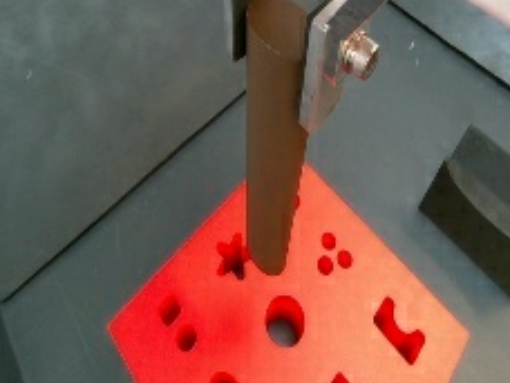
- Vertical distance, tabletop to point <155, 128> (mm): 30
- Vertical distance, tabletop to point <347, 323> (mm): 50
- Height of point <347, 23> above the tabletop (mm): 296
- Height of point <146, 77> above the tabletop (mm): 65
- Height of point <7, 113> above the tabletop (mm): 98
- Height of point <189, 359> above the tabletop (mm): 50
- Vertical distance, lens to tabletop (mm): 370
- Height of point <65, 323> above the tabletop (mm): 0
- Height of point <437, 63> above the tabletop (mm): 0
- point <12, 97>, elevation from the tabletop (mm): 104
